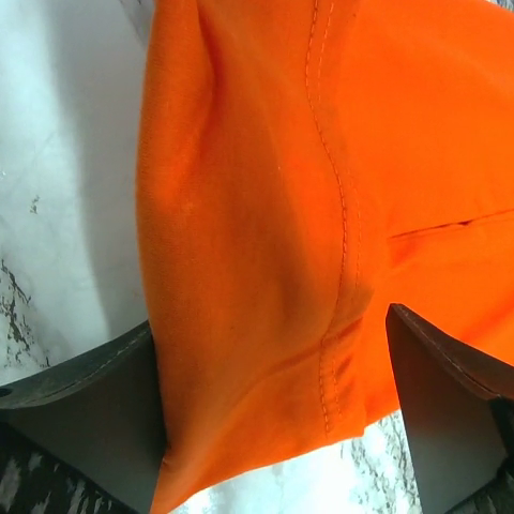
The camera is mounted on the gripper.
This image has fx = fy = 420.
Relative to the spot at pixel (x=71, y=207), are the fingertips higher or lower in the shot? lower
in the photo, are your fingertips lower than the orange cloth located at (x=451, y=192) yes
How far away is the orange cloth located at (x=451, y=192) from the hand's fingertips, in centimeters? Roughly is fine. 12
